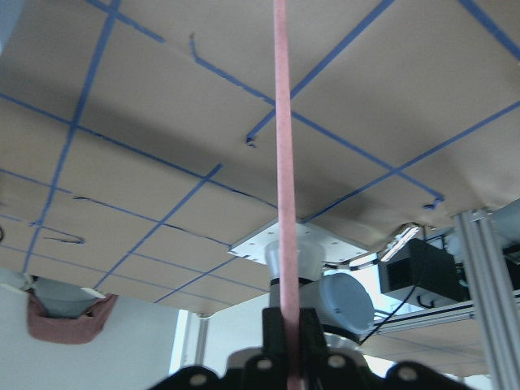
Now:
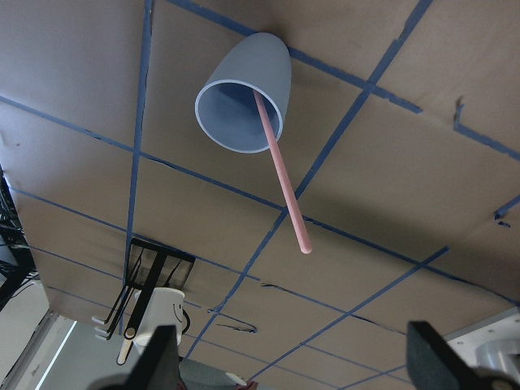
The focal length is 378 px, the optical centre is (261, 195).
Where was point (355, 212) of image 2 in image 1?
[137, 130]
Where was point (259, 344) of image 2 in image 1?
[90, 254]
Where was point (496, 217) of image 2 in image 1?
[248, 140]
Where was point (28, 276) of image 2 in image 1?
out of view
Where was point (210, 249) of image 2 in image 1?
[11, 162]
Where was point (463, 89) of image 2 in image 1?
[192, 25]
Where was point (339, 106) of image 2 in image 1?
[91, 27]
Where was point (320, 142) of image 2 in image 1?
[85, 60]
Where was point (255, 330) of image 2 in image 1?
[82, 241]
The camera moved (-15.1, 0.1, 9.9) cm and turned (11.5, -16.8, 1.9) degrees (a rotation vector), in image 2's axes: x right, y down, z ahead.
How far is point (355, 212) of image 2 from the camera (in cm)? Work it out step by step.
In image 1: (137, 130)
Lens distortion: small
Without the rotation = (137, 130) rotated by (-11.5, 16.8, -1.9) degrees = (252, 210)
Shift in x = 252 − 355 = -103 px
Pixels from centre = 252 − 261 = -9 px
Depth = (focal length × move right − pixels from centre × move ahead) ÷ shift = (378 × (-15.1) − (-9) × 9.9) ÷ (-103) = (-5707.8 − (-89.1)) ÷ (-103) = -5618.7 ÷ (-103) = 54.6 cm
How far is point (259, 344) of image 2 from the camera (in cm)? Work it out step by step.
In image 1: (90, 254)
Lens distortion: small
Without the rotation = (90, 254) rotated by (-11.5, 16.8, -1.9) degrees = (209, 331)
Shift in x = 209 − 259 = -50 px
Pixels from centre = 209 − 261 = -52 px
Depth = (focal length × move right − pixels from centre × move ahead) ÷ shift = (378 × (-15.1) − (-52) × 9.9) ÷ (-50) = (-5707.8 − (-514.8)) ÷ (-50) = -5193 ÷ (-50) = 103.9 cm
